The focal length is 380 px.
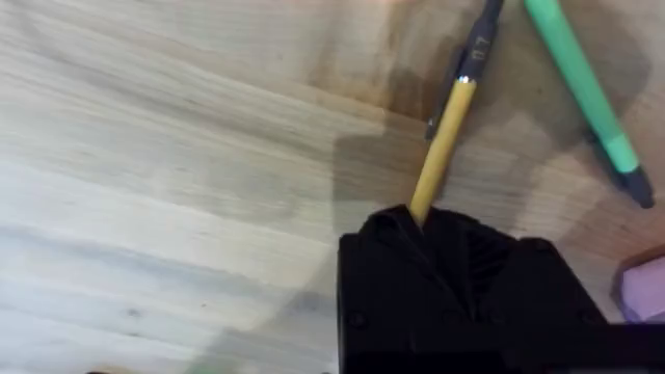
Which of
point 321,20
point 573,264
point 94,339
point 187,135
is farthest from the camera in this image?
point 94,339

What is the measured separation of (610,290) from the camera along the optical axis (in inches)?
10.11

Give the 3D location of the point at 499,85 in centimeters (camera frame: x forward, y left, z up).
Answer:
(18.0, -8.1, 5.0)

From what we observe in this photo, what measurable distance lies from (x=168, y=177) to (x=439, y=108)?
0.490 ft

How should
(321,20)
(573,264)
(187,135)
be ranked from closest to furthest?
1. (321,20)
2. (187,135)
3. (573,264)

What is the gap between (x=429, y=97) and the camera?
183mm

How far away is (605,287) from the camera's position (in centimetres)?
25.5

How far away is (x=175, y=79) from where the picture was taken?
18.0cm

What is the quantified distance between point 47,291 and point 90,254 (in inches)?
2.23

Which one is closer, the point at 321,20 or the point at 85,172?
the point at 321,20

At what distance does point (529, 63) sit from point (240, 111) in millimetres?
138

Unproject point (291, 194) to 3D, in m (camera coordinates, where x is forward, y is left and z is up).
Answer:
(0.217, 0.022, -0.002)

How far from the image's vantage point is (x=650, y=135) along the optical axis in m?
0.19

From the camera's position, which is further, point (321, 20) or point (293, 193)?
point (293, 193)

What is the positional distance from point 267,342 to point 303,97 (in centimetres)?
19.9

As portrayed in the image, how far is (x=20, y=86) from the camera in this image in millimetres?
183

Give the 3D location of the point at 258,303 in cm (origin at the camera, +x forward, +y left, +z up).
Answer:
(26.9, 5.1, -8.0)

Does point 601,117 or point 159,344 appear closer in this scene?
point 601,117

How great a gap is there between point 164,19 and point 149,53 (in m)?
0.02

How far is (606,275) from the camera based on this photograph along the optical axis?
24.9cm

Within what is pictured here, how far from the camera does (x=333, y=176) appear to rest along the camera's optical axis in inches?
8.25

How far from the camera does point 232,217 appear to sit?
22.7 centimetres

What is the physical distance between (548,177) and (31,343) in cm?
38.7
